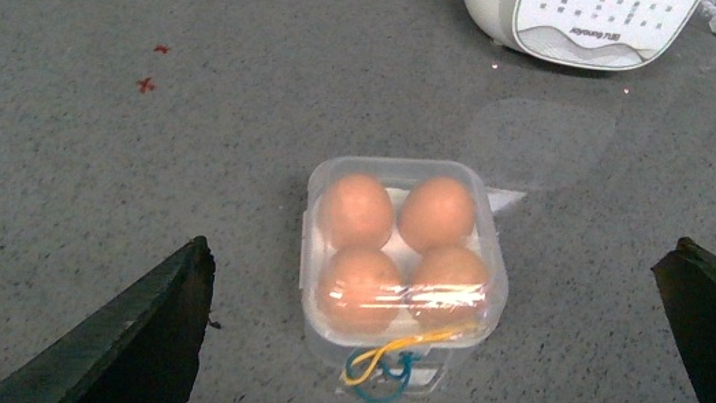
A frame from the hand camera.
Tell me whether the egg at (436, 217) sits left of the fingers.
nope
What is the current distance between the fingertips and the box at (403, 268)?
0.172 metres
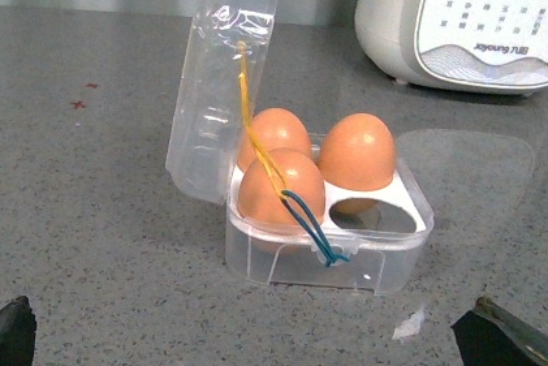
Tell me whether the egg at (276, 128) sits left of the fingers.
nope
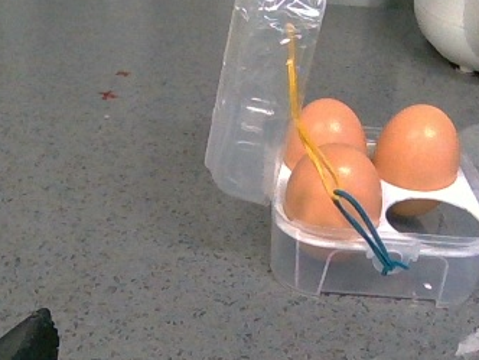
Tell me whether the egg at (329, 120) sits left of the fingers.
nope
